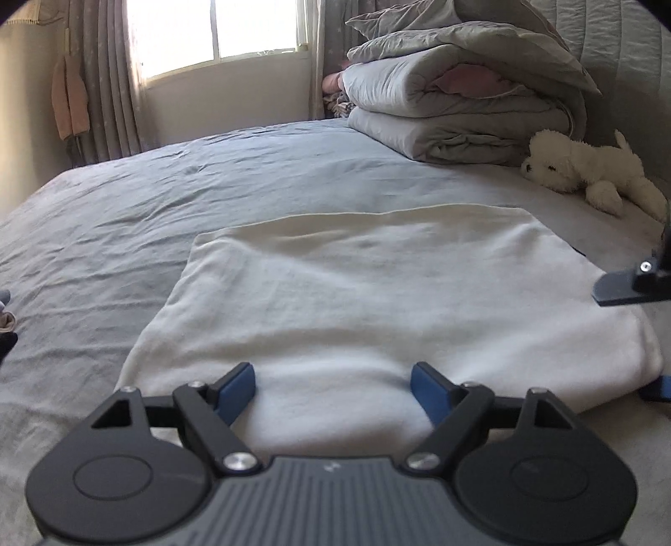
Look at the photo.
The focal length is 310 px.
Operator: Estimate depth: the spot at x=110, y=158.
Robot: approx. 1.759 m
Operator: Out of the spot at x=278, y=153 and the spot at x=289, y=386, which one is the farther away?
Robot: the spot at x=278, y=153
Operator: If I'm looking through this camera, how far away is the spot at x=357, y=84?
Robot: approx. 0.727 m
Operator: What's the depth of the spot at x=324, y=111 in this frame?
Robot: approx. 1.879 m
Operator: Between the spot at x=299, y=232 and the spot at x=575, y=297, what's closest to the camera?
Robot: the spot at x=575, y=297
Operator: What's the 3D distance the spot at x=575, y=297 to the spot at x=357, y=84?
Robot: approx. 0.806 m
